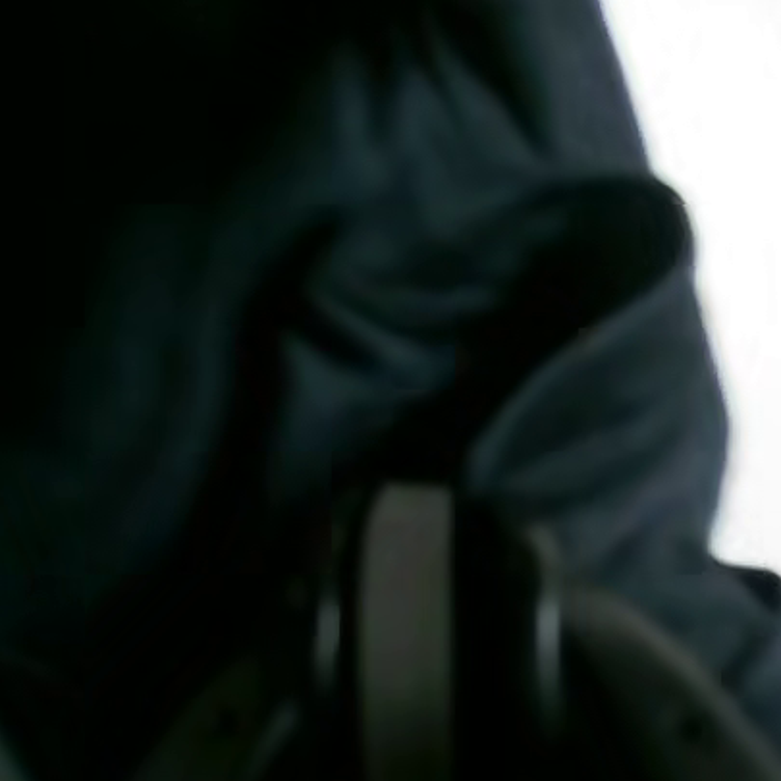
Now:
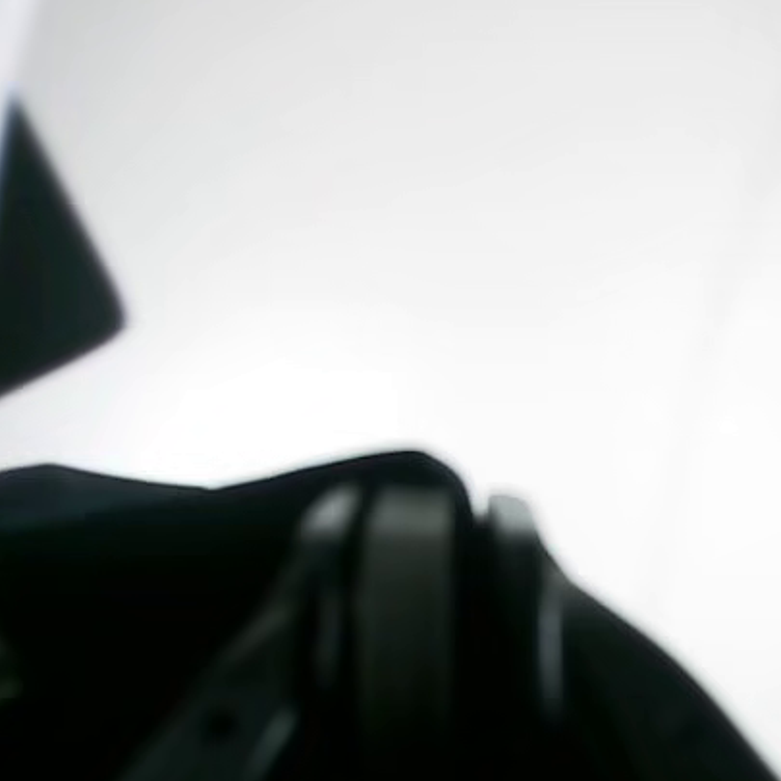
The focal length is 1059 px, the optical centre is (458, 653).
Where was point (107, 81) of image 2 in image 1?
out of view
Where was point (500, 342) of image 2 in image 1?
out of view
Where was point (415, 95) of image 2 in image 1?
out of view
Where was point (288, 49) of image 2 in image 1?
out of view
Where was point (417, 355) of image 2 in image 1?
out of view
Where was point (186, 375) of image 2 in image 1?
out of view
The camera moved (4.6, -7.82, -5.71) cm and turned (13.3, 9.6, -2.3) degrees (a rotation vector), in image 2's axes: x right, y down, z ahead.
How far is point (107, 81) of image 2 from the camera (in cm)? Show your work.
Match in image 1: out of view, so can't triangulate
Depth by eye ≈ 24.8 cm
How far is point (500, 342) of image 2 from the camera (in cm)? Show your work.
Match in image 1: out of view, so can't triangulate
Depth by eye ≈ 33.1 cm
